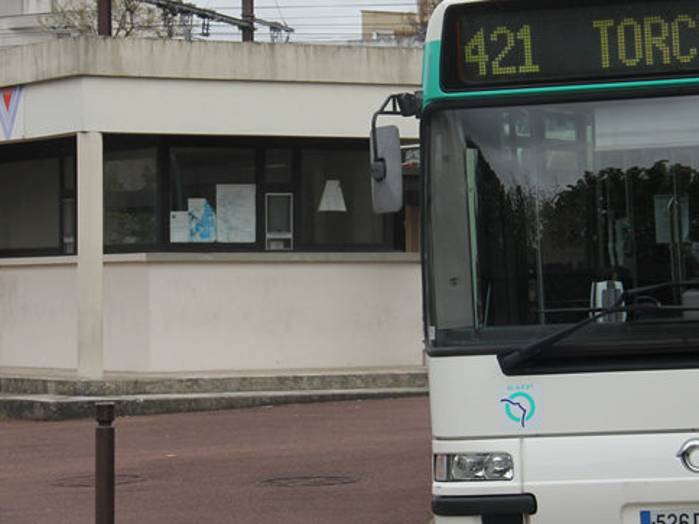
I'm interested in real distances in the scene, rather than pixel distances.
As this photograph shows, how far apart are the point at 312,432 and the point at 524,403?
30.3 ft

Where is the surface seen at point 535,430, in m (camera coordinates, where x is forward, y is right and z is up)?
(7.31, 0.85, -0.77)

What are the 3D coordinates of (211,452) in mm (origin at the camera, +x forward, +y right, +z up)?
(15046, -1277, -1769)

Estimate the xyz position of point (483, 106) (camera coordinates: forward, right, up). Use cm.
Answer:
(760, 63, 74)

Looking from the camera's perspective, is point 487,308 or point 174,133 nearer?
point 487,308

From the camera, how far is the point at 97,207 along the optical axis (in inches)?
759

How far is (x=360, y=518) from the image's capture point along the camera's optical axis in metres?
10.7

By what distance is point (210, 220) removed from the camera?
20.2 m

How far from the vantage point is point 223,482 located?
1282cm

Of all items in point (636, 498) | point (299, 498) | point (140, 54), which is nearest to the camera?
point (636, 498)

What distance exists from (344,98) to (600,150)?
12.7 m

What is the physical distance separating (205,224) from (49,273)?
241cm

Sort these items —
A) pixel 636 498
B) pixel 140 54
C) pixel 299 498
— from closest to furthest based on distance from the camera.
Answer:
pixel 636 498 → pixel 299 498 → pixel 140 54

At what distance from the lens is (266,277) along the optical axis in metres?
20.1

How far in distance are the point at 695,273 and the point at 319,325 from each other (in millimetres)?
13356

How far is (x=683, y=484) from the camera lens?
712cm

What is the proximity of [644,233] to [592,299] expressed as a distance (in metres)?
0.38

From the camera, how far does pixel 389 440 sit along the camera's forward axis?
15324 mm

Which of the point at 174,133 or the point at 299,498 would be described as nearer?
the point at 299,498

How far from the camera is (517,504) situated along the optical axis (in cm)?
728

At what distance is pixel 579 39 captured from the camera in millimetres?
7606

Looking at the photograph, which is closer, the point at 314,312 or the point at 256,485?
the point at 256,485

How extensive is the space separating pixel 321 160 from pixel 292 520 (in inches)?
399
